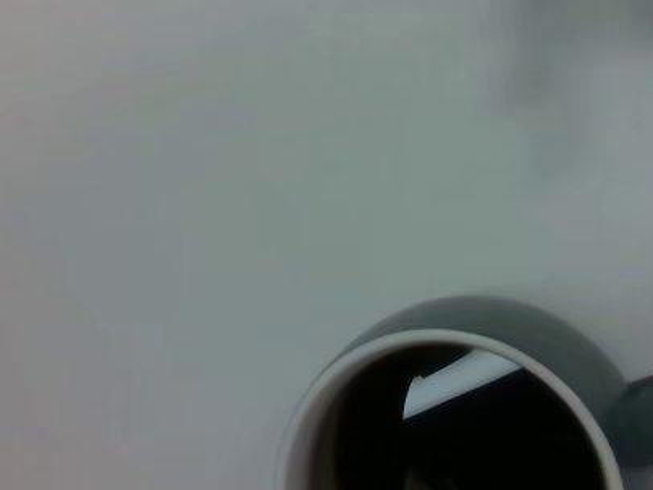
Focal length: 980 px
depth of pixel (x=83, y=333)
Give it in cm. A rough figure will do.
35

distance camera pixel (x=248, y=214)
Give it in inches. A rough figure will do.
13

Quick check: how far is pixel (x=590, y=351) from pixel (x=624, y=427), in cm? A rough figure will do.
7

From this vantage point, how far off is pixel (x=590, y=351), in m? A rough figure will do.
0.30

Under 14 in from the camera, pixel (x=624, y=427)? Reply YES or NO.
YES

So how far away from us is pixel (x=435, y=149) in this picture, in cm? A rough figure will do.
32

